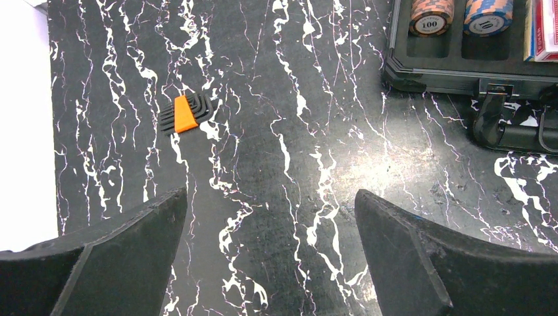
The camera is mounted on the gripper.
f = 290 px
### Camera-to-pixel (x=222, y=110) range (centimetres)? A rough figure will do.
39 cm

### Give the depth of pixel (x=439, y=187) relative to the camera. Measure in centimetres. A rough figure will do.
31 cm

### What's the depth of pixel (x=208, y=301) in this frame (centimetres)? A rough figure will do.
34 cm

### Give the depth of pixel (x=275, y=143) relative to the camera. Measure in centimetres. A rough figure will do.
36 cm

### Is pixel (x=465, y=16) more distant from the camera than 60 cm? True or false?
false

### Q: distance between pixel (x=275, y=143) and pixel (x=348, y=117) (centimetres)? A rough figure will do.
10 cm

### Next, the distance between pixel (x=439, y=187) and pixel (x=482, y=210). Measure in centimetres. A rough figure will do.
5 cm

